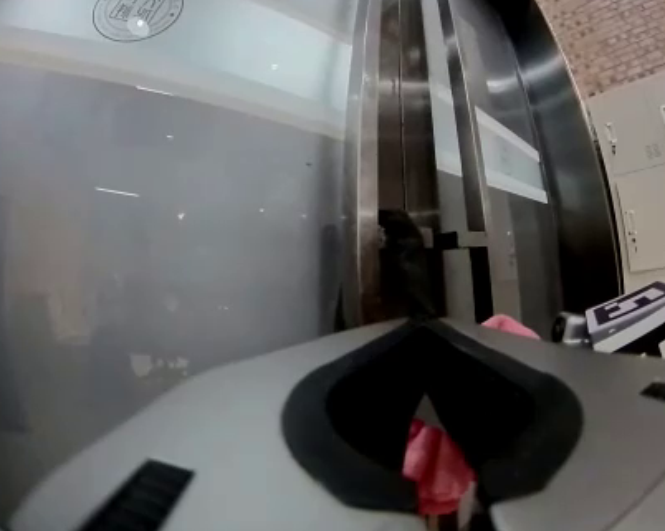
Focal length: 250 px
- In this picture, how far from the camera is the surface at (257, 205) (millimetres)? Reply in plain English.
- 301mm, roughly.
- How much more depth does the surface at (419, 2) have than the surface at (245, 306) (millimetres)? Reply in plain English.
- Close to 100mm.
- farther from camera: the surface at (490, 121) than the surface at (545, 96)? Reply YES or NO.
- NO
